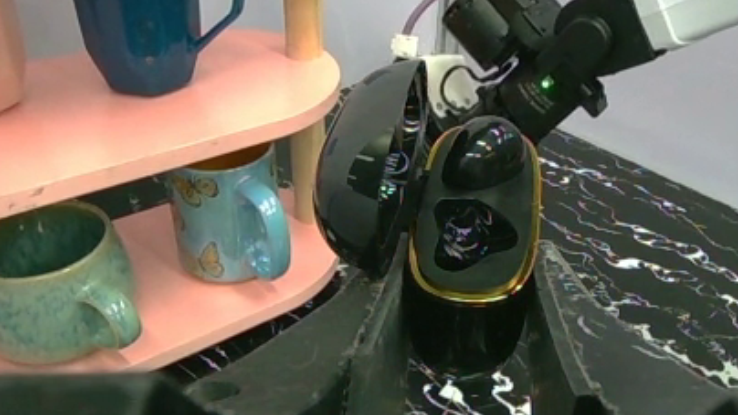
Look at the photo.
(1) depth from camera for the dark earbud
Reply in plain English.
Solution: Approximately 14 centimeters.
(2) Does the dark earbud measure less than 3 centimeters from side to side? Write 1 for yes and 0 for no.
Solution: 1
